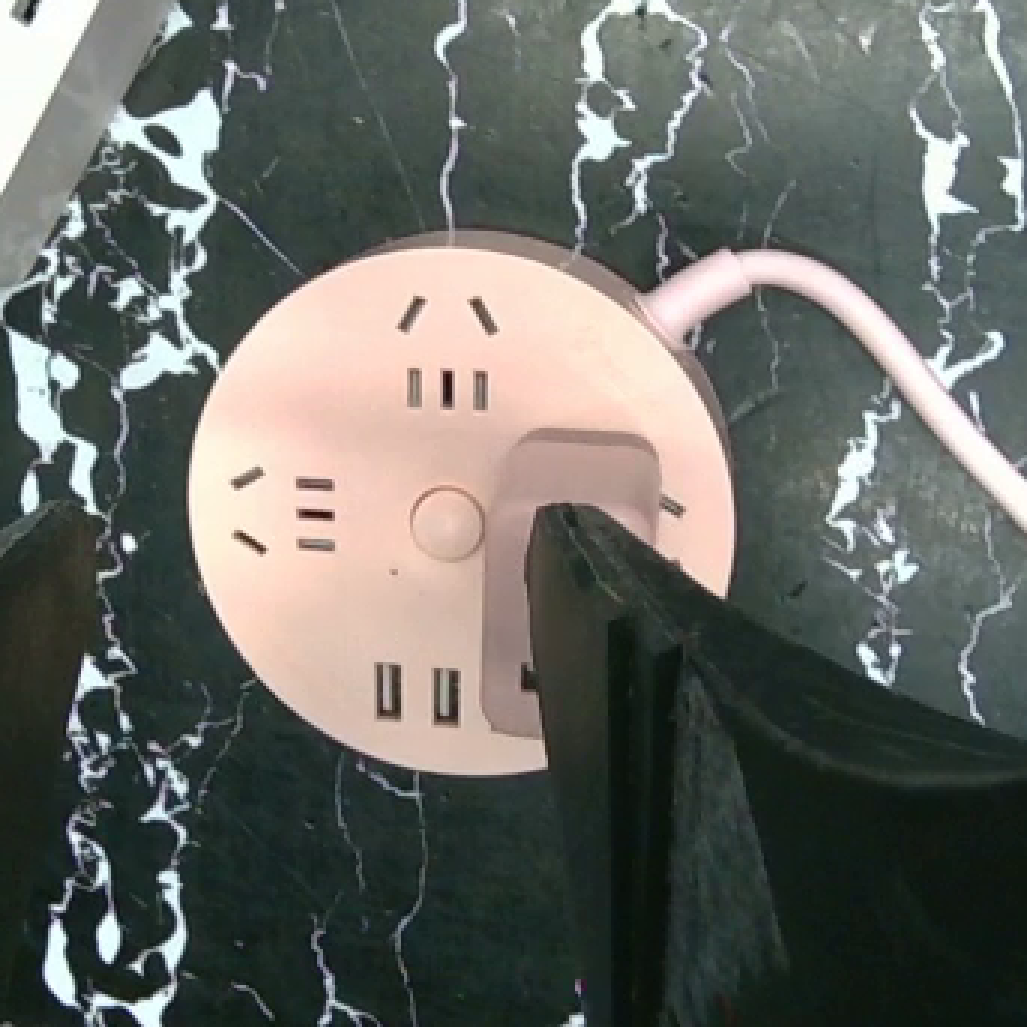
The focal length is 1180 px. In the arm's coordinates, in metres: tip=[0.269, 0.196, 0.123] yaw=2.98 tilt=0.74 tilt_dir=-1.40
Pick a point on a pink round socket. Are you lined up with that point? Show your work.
Pink round socket: at (372, 531)
Going straight down, the gripper lands at: (438, 404)
Gap right in the picture ≈ -0.013 m
Gap up in the picture ≈ -0.026 m
Picture right, in the arm's axes = (cos(yaw), sin(yaw)) = (cos(2.98), sin(2.98)) = (-0.987, 0.161)
Picture up, in the arm's axes = (-sin(yaw), cos(yaw)) = (-0.161, -0.987)
Move = gap right × picture right + gap up × picture up = -0.013 × (-0.987, 0.161) + (-0.026) × (-0.161, -0.987) = (0.017, 0.024) m
Goal = tip + move = (0.269, 0.196) + (0.017, 0.024) = (0.286, 0.220) m
Length of the move = √(0.017² + 0.024²) = 0.029 m
Lined up (within 0.02 m)? 0.029 ≥ 0.02, so no
